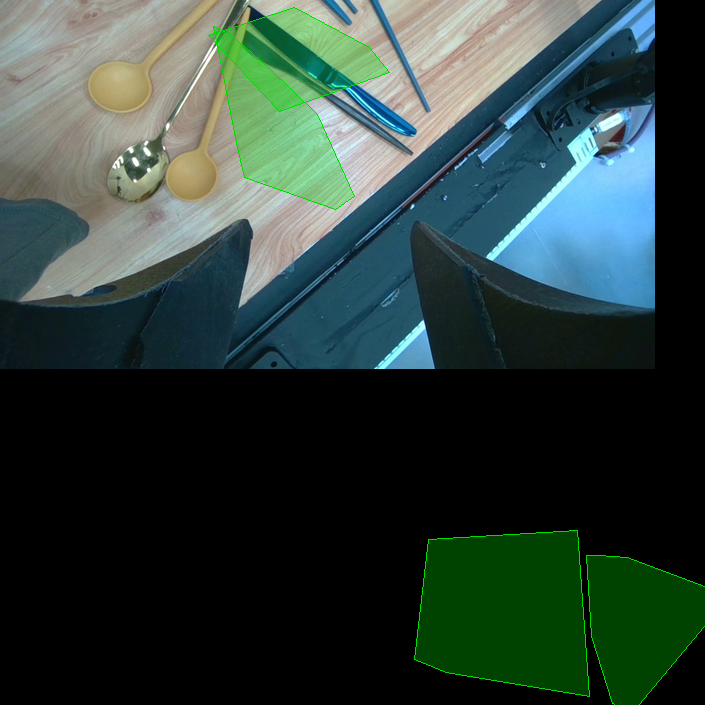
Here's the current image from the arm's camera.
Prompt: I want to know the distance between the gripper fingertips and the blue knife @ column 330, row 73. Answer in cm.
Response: 21.8

